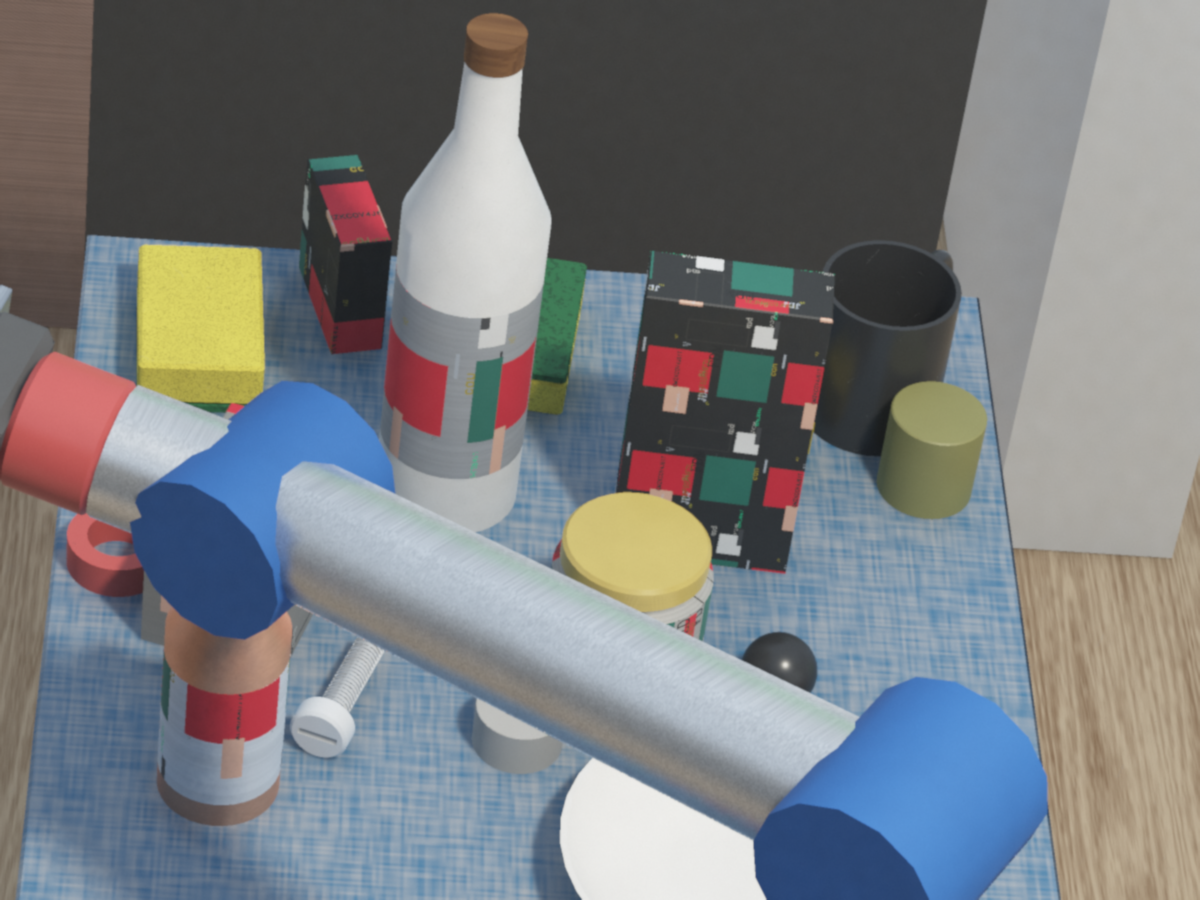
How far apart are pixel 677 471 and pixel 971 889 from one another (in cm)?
66.3

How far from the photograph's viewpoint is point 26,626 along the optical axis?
348.9cm

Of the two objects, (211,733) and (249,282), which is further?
(249,282)

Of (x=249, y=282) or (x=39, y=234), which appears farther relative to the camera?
(x=39, y=234)

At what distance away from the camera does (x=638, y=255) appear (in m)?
2.69

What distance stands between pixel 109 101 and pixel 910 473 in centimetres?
59.7

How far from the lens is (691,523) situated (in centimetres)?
214.6

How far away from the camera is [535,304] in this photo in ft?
7.20

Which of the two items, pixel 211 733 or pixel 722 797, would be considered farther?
pixel 211 733

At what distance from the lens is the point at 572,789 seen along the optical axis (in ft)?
6.86

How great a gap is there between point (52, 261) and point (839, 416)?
150.5 centimetres

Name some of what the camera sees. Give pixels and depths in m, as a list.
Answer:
- bolt [331, 711]: 2.123 m
- bottle [222, 721]: 2.050 m

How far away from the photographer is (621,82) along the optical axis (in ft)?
8.54

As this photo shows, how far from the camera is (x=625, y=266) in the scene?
2700mm

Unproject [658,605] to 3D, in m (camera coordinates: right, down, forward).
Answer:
(0.029, 0.076, 2.113)

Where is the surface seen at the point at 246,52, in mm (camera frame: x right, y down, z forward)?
(-212, -239, 2584)

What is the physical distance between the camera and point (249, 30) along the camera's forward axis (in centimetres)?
257.3

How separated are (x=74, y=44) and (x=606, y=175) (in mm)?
1025
